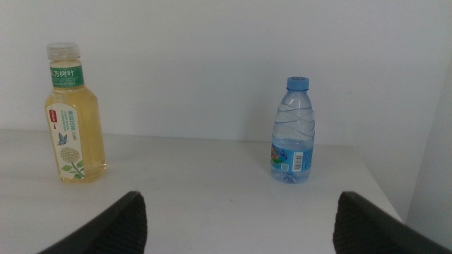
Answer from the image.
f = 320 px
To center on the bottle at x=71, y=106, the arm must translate left.
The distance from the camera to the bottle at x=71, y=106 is 441 millimeters.
